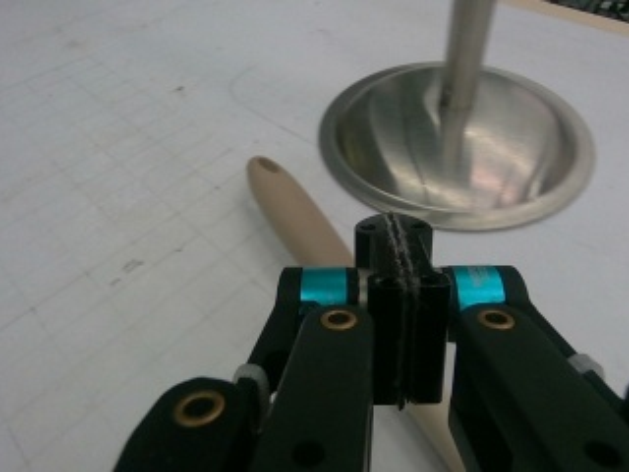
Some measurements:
1. Which one is closer up, the spot at pixel (423, 193) or the spot at pixel (343, 22)?
the spot at pixel (423, 193)
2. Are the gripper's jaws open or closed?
The gripper's jaws are closed.
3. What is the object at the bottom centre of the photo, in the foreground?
A black robotic gripper
4. how far away is the pale handle at (297, 211) from the camera in this shot
about 19 cm
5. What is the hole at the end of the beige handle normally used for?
It is normally used for hanging the utensil on a hook.
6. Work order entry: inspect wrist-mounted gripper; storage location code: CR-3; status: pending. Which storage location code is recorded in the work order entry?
CR-3
7. Tell me the distance between the camera and the spot at pixel (317, 313).
about 7 cm
8. How far into the scene is the spot at pixel (0, 58), counting from the camera?
about 34 cm
